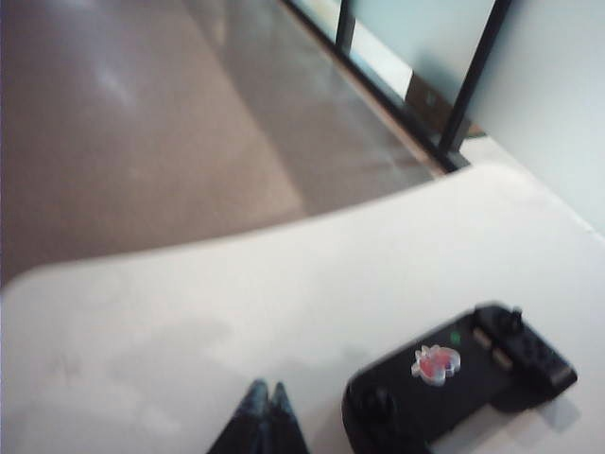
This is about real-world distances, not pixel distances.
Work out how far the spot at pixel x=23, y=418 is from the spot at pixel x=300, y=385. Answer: Roughly 0.236 meters.
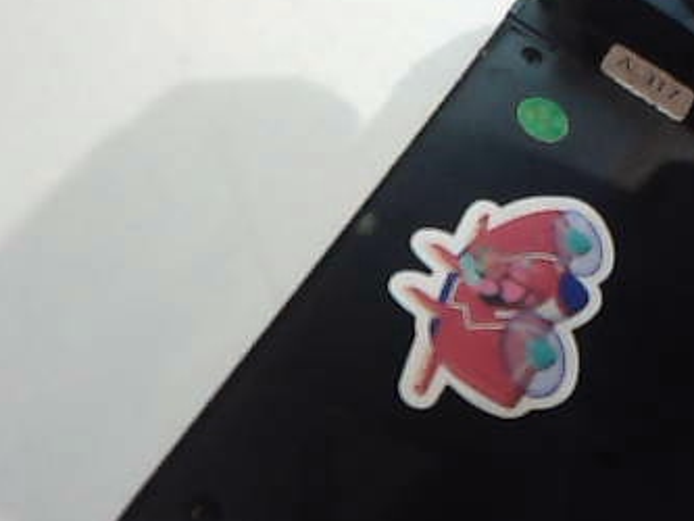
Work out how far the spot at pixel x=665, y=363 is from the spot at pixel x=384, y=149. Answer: Roughly 0.074 meters.
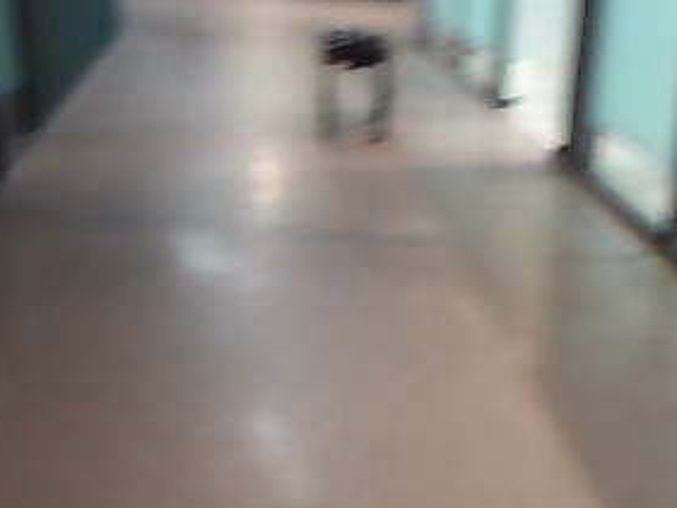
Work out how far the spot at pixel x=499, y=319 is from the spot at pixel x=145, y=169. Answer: Roughly 1.560 meters.
